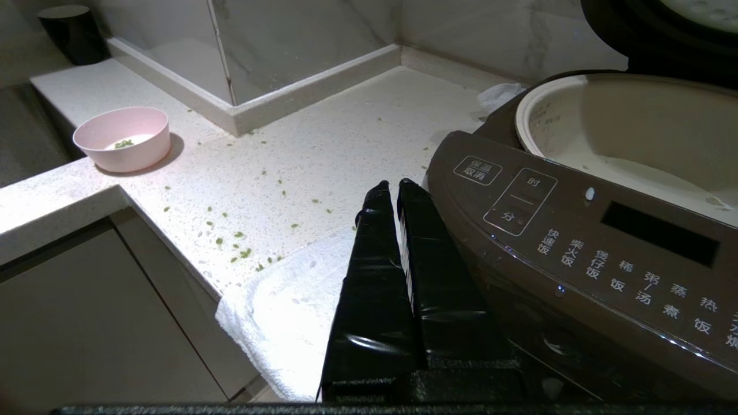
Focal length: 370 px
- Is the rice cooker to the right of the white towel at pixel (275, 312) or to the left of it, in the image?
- right
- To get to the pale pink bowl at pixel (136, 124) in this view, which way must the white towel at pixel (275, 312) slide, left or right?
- left
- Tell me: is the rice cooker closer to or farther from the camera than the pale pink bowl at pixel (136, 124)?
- closer
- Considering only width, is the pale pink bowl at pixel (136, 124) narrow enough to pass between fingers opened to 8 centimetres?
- nope
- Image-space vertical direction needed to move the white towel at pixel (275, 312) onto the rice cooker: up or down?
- up
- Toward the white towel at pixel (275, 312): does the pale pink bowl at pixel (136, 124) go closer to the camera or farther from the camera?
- closer
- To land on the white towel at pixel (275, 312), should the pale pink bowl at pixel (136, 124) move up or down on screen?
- down
